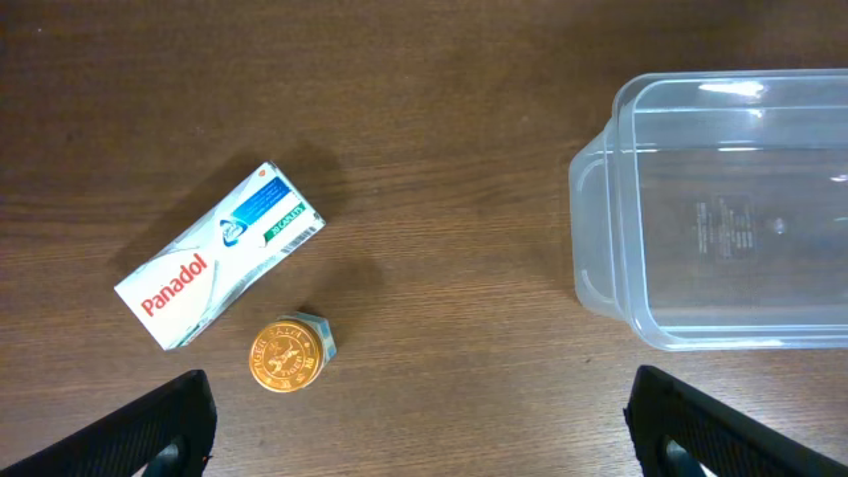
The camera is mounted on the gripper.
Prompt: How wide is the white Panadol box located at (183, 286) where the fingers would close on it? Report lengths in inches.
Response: 1.9in

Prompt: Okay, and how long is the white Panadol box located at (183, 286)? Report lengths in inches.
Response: 4.8in

